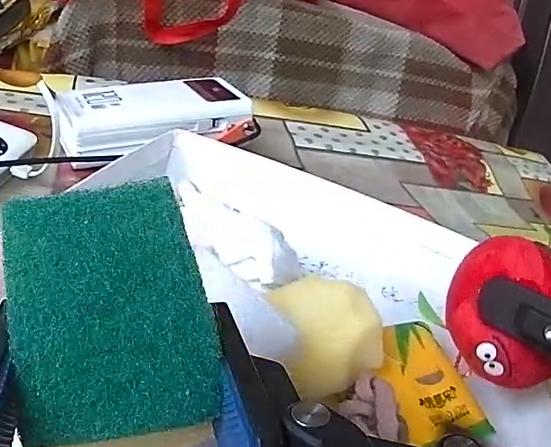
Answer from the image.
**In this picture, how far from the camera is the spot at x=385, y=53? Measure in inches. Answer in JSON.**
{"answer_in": 28.9}

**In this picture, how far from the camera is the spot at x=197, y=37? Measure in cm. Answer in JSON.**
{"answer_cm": 62.4}

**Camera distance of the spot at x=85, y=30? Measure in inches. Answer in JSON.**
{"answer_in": 24.1}

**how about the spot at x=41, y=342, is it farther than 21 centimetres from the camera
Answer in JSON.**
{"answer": false}

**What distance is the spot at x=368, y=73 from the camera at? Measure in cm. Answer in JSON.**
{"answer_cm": 74.2}

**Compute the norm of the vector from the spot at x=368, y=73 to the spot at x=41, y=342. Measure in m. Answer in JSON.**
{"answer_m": 0.719}

